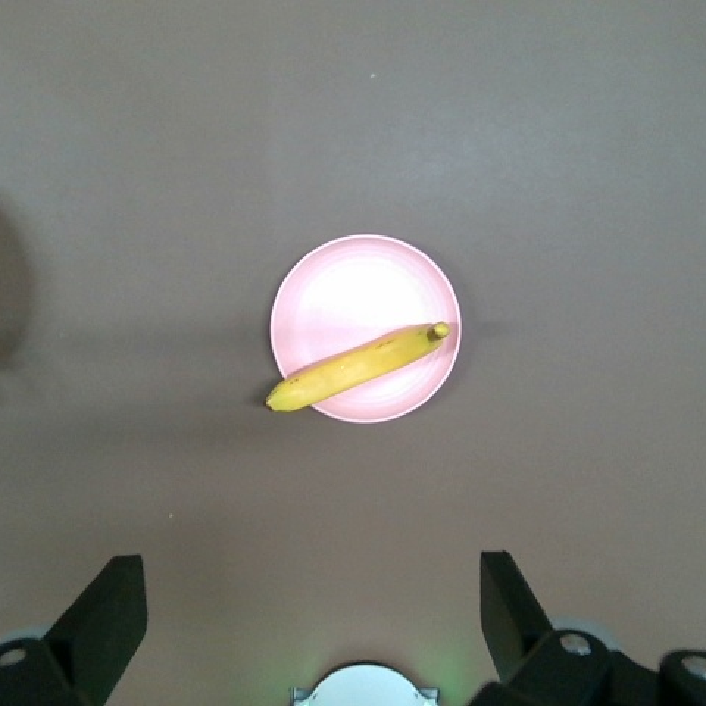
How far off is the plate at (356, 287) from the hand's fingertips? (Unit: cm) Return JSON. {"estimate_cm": 44.6}
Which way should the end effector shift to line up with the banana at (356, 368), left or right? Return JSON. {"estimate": "right"}
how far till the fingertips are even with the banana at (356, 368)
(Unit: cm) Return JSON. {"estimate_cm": 40.7}
